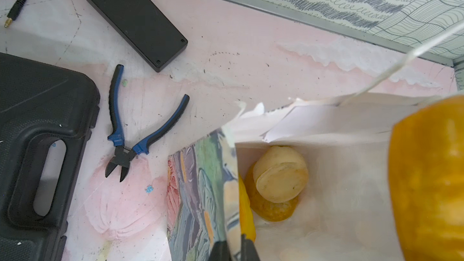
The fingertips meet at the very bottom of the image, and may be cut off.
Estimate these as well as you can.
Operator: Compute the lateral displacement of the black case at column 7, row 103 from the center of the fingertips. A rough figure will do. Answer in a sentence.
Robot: The arm's lateral step to align the jaws with the black case at column 7, row 103 is 9in to the left.
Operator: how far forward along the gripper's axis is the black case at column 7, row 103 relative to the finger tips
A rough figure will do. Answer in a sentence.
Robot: Along where the gripper points, the separation between its tips and the black case at column 7, row 103 is 6in.
